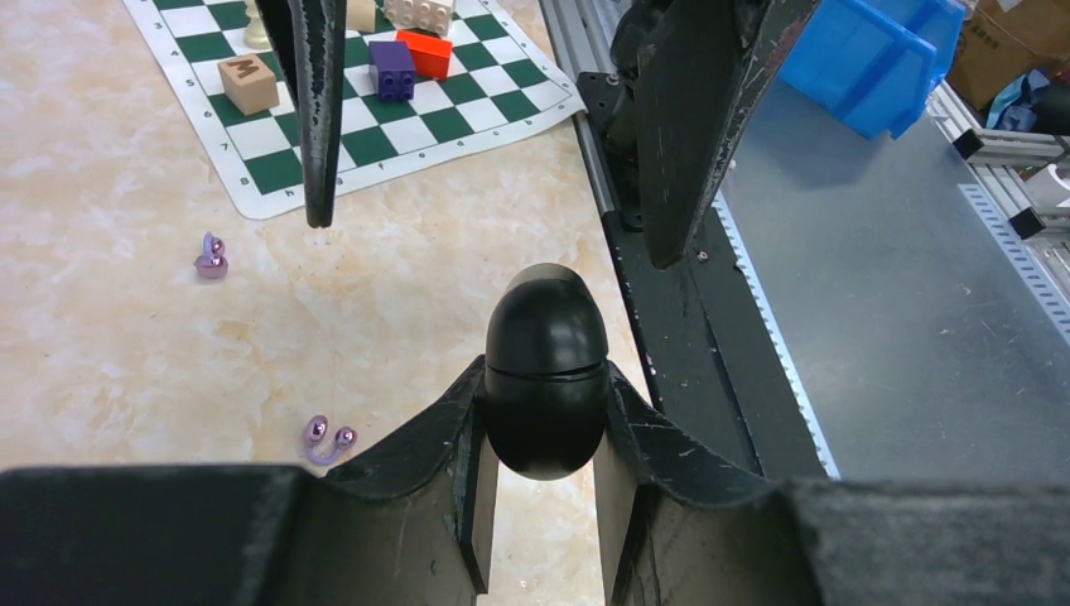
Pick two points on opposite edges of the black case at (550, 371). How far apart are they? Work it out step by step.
Real size ≈ 2.2 cm
Edges: (486, 371), (607, 371)
Size in pixels = 607 - 486 = 121 px
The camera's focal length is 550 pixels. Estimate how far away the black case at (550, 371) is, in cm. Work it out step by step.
Depth = focal length × real size / size in pixels = 550 × 2.2 / 121 = 10.0 cm
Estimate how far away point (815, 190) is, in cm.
56.7
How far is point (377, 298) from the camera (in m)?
0.383
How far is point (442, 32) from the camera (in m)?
0.539
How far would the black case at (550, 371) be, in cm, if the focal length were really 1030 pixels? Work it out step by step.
Depth = focal length × real size / size in pixels = 1030 × 2.2 / 121 = 18.7 cm
